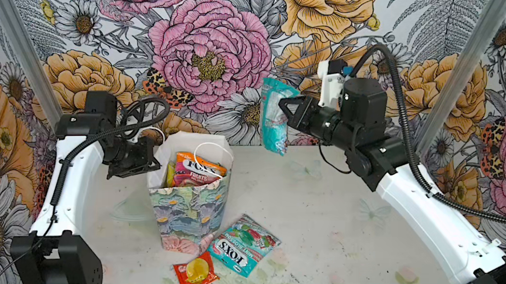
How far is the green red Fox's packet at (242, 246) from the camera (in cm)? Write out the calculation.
Actual size: about 14.9 cm
Edges: (223, 265), (262, 226)
Size in the image = sqrt((262 - 223)^2 + (265 - 226)^2) = 55 px
Focal length: about 370 px
Depth = focal length * actual size / size in the image = 370 * 14.9 / 55 = 100.2 cm
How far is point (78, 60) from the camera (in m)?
1.02
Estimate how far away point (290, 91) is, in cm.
75.3
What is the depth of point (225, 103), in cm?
113.8
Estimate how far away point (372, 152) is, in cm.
56.1
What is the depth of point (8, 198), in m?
0.93
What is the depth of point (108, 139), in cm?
64.4
